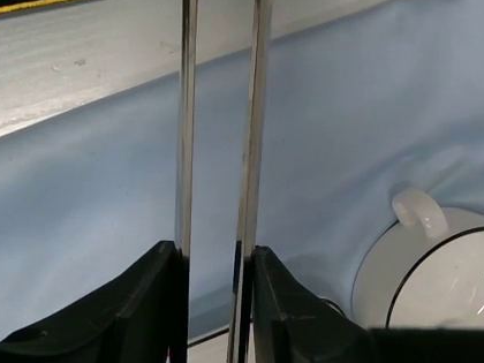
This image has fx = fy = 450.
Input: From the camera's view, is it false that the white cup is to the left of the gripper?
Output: Yes.
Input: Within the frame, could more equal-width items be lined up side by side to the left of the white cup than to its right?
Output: Yes.
